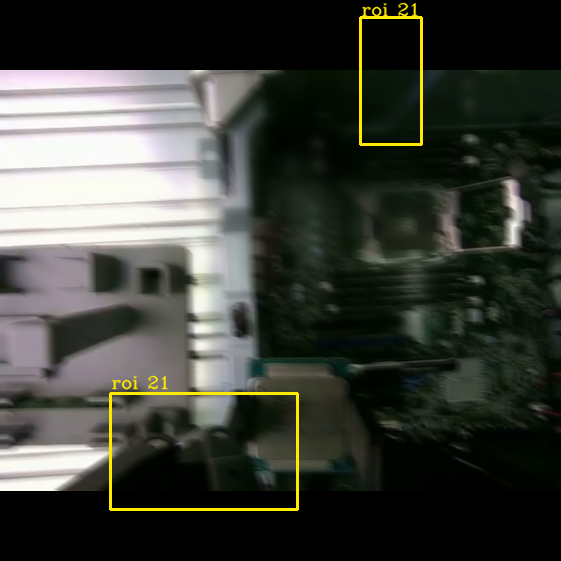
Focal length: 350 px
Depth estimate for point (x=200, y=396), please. about 36.8 cm
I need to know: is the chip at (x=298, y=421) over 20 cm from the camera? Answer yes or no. no
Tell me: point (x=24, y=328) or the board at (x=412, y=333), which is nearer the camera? point (x=24, y=328)
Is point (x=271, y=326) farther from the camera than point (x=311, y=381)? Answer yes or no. yes
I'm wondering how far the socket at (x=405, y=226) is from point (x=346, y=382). about 23.4 cm
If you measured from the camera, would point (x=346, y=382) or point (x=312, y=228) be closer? point (x=346, y=382)
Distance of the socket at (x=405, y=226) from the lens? about 34.5 cm
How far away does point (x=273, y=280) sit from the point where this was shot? about 34.3 cm
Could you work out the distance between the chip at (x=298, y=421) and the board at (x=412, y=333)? about 23.6 cm
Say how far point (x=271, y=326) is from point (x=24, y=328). about 20.2 cm
